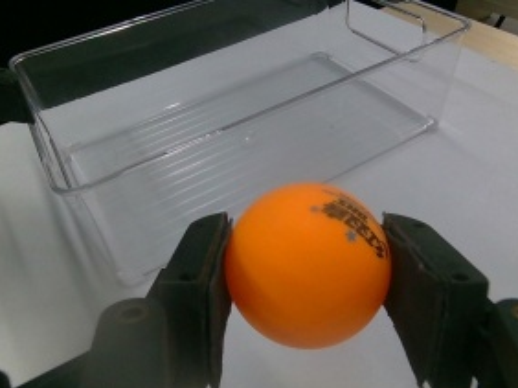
[request] Looking at the orange ball near [305, 256], how wide is it?
(a) 1.4 inches
(b) 2.7 inches
[reply] (a) 1.4 inches
[request] Which one is more in the foreground, the orange ball near [305, 256] or the box near [225, 98]?
(a) the orange ball
(b) the box
[reply] (a) the orange ball
